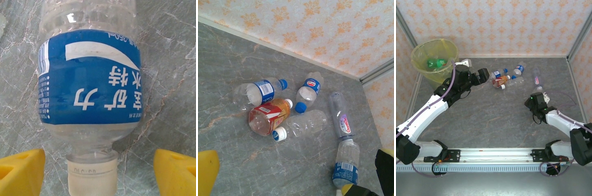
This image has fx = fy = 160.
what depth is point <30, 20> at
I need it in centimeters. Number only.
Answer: 17.7
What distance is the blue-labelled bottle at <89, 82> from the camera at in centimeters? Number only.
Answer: 7.3
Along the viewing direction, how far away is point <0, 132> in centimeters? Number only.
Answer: 18.4
